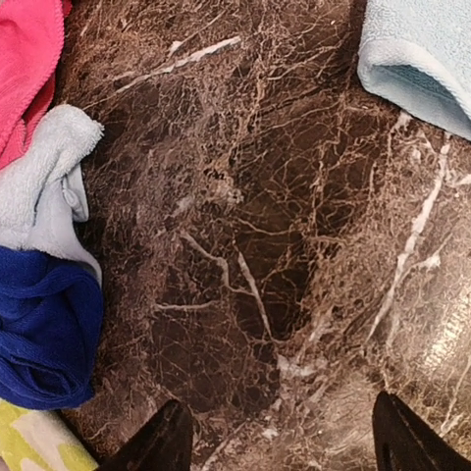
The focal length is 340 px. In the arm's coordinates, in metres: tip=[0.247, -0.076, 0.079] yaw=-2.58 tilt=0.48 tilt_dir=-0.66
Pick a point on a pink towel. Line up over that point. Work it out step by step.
Pink towel: at (16, 49)
Spot straight below the gripper: (306, 350)
Offset right in the picture ≈ -0.178 m
Offset up in the picture ≈ 0.183 m
Picture right, in the arm's axes = (cos(yaw), sin(yaw)) = (cos(-2.58), sin(-2.58)) = (-0.846, -0.533)
Picture up, in the arm's axes = (-sin(yaw), cos(yaw)) = (0.533, -0.846)
Move = offset right × picture right + offset up × picture up = -0.178 × (-0.846, -0.533) + 0.183 × (0.533, -0.846) = (0.248, -0.060) m
Goal = tip + move = (0.247, -0.076) + (0.248, -0.060) = (0.495, -0.136) m
Length of the move = √(0.248² + (-0.060)²) = 0.255 m
Lined up already (within 0.02 m)? 0.255 ≥ 0.02, so no
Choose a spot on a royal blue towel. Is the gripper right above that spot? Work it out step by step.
Royal blue towel: at (21, 318)
Spot straight below the gripper: (306, 350)
Offset right in the picture ≈ -0.169 m
Offset up in the picture ≈ 0.009 m
Picture right, in the arm's axes = (cos(yaw), sin(yaw)) = (cos(-2.58), sin(-2.58)) = (-0.846, -0.533)
Picture up, in the arm's axes = (-sin(yaw), cos(yaw)) = (0.533, -0.846)
Move = offset right × picture right + offset up × picture up = -0.169 × (-0.846, -0.533) + 0.009 × (0.533, -0.846) = (0.148, 0.082) m
Goal = tip + move = (0.247, -0.076) + (0.148, 0.082) = (0.395, 0.006) m
Length of the move = √(0.148² + 0.082²) = 0.169 m
Lined up (within 0.02 m)? 0.169 ≥ 0.02, so no
